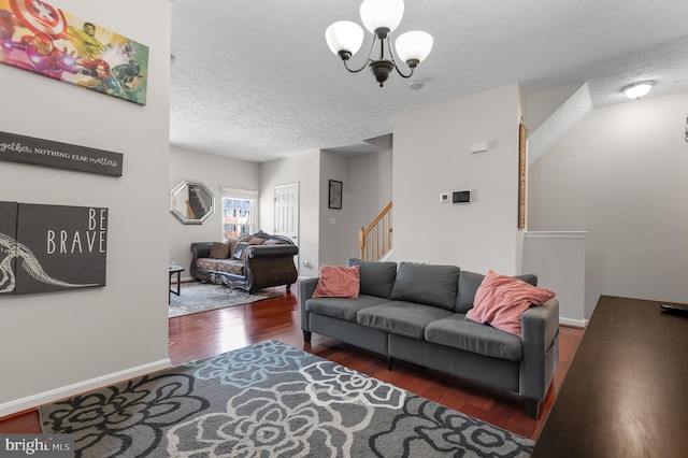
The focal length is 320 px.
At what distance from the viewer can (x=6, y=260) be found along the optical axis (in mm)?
1830

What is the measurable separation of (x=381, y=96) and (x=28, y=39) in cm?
323

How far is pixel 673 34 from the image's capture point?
277cm

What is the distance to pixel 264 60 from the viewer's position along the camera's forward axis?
3.25 m

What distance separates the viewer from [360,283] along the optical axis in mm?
3371

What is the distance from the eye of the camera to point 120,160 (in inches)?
88.7

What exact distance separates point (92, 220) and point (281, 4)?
2041 millimetres

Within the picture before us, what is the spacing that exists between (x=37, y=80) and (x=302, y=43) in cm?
195

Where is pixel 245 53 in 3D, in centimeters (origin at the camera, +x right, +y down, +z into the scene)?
(-95, -170, 311)

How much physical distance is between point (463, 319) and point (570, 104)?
129 inches

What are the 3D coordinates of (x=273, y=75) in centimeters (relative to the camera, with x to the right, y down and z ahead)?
(-78, -169, 356)

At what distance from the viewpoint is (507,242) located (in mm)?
3734

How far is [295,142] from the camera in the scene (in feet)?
20.4

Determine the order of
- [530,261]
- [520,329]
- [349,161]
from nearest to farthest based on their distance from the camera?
[520,329], [530,261], [349,161]

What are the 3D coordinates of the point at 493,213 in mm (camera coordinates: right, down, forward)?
(1786, -186, 3844)

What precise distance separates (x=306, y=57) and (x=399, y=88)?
1.22 metres

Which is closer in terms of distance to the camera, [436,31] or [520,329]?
[520,329]

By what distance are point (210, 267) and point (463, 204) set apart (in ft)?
15.3

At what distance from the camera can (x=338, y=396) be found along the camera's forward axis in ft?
6.95

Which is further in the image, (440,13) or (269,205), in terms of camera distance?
(269,205)

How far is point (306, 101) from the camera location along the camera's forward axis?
427 centimetres

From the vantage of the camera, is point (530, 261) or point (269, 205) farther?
point (269, 205)

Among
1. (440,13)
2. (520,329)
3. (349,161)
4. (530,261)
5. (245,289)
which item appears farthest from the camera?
(349,161)
